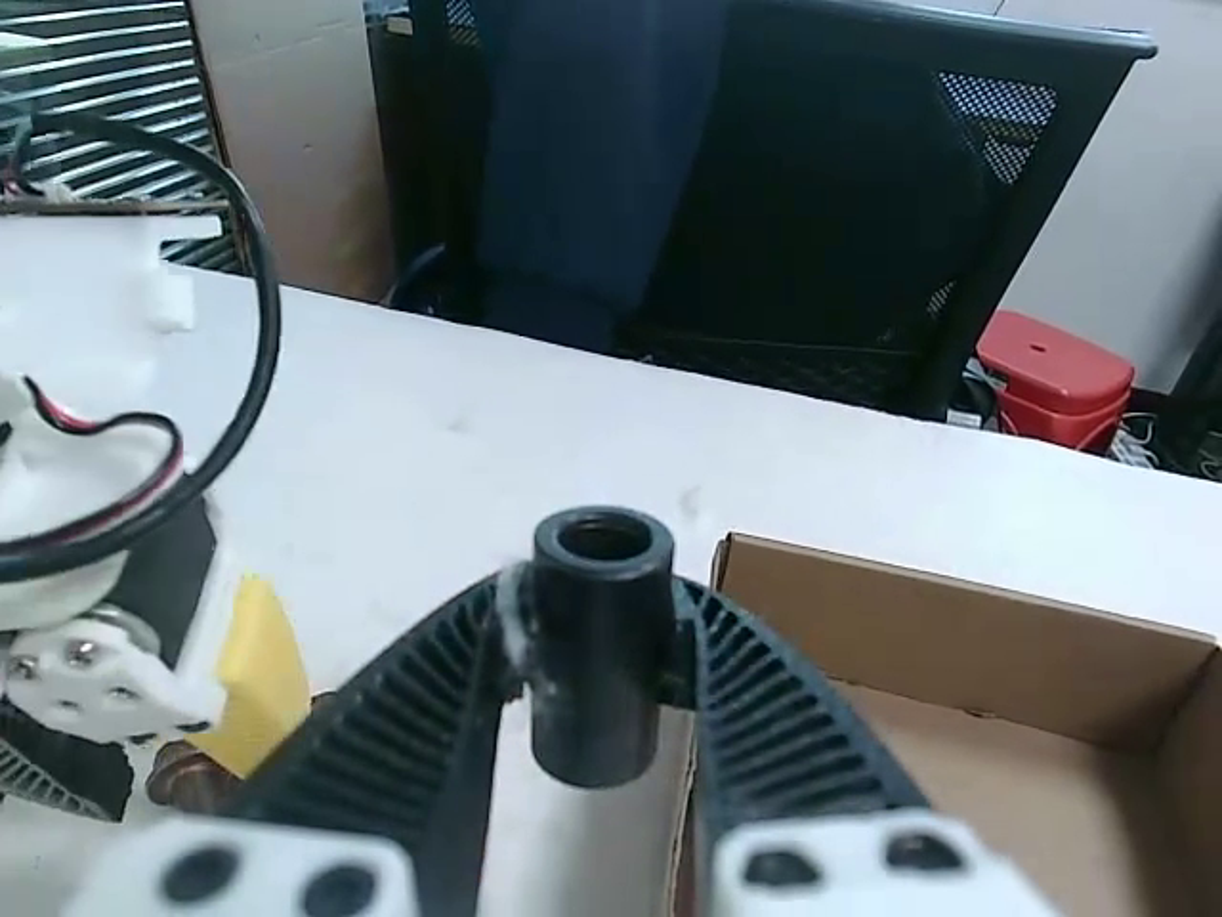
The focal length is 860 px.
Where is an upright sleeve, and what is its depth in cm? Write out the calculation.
Pixel: (602, 650)
Endpoints: (586, 507), (586, 788)
Apparent size = 788 - 507 = 281 px
Actual size ≈ 4.0 cm
Distance from the camera = focal length · actual size / apparent size = 860 · 4.0 / 281 = 12.2 cm
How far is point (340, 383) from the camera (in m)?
0.42
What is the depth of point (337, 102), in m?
1.59
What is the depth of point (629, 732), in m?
0.12
